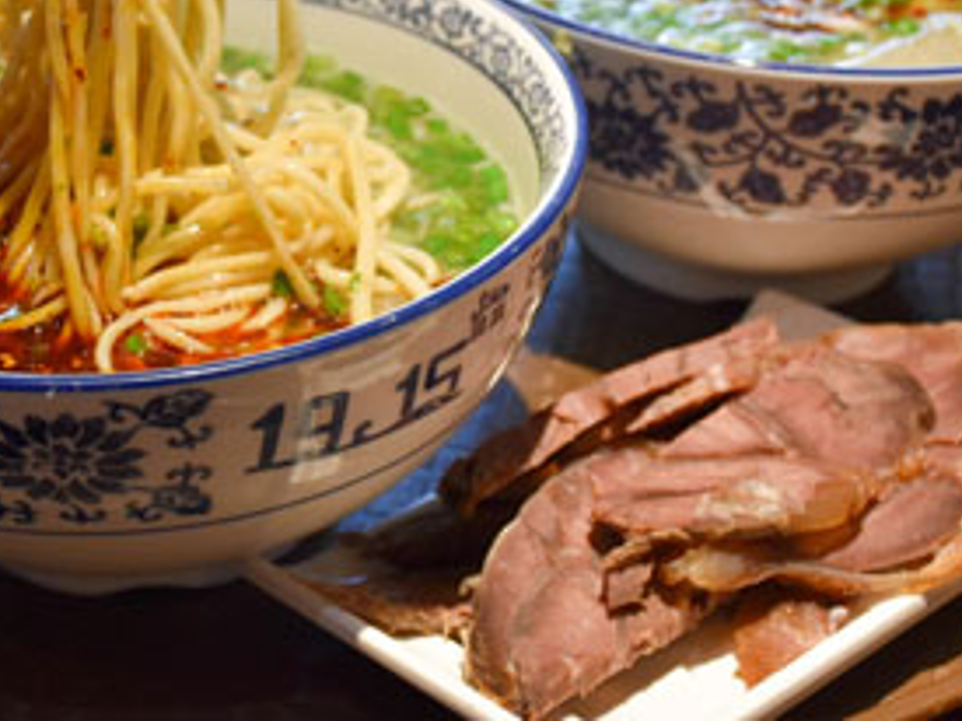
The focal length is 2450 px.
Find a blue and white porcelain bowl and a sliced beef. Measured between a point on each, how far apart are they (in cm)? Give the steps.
Blue and white porcelain bowl: pixel (131, 428), depth: about 49.7 cm
Sliced beef: pixel (589, 414), depth: about 57.1 cm
Gap across the image: about 10.3 cm
Depth gap = 57.1 - 49.7 = 7.4 cm
Straight-line distance = sqrt(gap across the image^2 + depth gap^2) = sqrt(10.3^2 + 7.4^2) = 12.7 cm
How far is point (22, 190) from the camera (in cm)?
60.5
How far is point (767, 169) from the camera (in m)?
0.62
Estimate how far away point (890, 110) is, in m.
0.61
